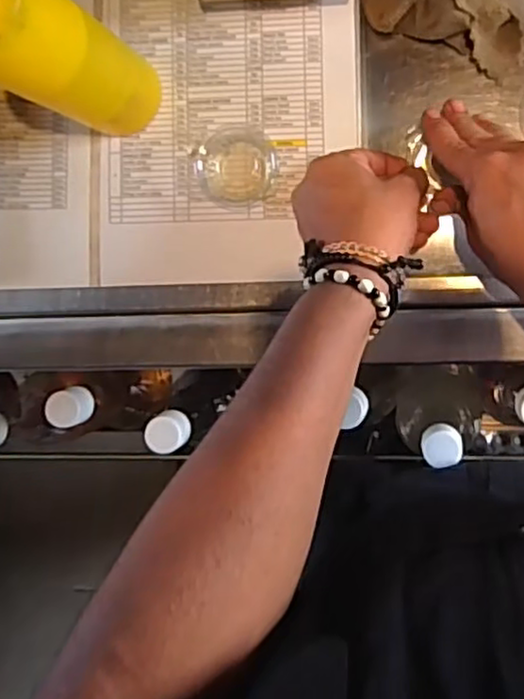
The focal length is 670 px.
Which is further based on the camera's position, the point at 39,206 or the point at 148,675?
the point at 39,206

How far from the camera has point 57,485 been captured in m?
1.47

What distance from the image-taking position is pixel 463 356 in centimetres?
46.4

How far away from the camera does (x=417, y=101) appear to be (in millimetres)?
481

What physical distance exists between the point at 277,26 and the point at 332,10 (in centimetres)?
4.3

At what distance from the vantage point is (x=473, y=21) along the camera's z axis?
43.1 centimetres

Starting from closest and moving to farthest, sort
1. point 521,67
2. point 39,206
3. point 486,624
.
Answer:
1. point 486,624
2. point 521,67
3. point 39,206

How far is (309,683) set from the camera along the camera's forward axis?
0.27 meters

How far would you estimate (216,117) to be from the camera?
484 mm

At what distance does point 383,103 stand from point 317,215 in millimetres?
150

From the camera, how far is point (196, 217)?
1.619 feet

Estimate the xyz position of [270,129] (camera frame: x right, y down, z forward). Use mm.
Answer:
(6, -161, 474)

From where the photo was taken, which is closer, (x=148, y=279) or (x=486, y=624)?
(x=486, y=624)

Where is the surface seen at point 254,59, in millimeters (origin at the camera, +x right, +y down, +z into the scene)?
(-6, -216, 475)

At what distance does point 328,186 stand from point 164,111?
167 mm

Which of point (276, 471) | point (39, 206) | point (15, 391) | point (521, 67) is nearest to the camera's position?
point (276, 471)

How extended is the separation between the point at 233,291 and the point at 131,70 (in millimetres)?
168

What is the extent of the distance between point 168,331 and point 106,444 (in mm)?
266

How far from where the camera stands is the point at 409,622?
0.983 feet

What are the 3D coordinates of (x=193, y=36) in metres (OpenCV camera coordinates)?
(-0.052, -0.235, 0.483)

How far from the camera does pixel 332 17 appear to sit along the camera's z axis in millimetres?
457

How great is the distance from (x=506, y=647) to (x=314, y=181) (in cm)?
26.9

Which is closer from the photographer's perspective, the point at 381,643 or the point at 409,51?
the point at 381,643
